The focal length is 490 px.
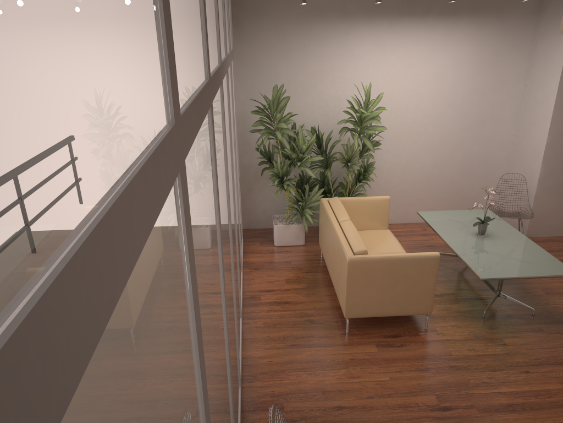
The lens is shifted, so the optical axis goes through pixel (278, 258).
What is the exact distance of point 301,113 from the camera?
6591mm

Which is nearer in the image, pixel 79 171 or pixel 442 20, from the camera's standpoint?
pixel 79 171

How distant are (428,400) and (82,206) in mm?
3839

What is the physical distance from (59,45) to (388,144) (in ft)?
22.4

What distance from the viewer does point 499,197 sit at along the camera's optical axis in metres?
6.59

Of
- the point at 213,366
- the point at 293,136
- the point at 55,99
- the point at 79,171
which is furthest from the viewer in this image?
the point at 293,136

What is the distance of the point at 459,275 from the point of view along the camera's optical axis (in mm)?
5788

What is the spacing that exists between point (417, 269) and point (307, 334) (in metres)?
1.20

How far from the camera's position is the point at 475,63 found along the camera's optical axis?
6.46m

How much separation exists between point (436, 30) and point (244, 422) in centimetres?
543

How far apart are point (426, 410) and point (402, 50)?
185 inches

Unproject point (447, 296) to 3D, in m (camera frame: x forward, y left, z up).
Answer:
(5.33, -1.86, -0.41)

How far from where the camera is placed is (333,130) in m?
6.72

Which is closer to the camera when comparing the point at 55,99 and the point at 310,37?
the point at 55,99

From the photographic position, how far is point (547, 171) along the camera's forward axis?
640 cm

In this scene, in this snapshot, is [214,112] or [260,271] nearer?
[214,112]

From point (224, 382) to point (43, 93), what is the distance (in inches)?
76.4

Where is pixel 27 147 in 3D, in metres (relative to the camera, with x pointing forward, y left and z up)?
(0.35, 0.18, 0.08)

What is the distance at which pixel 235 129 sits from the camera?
5.47 m

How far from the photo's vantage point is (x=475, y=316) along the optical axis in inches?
195

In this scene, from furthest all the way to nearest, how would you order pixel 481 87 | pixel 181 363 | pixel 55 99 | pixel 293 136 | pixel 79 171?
pixel 481 87, pixel 293 136, pixel 181 363, pixel 79 171, pixel 55 99

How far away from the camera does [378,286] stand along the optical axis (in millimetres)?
4514

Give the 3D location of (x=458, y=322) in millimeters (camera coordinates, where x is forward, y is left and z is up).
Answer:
(4852, -1802, -636)
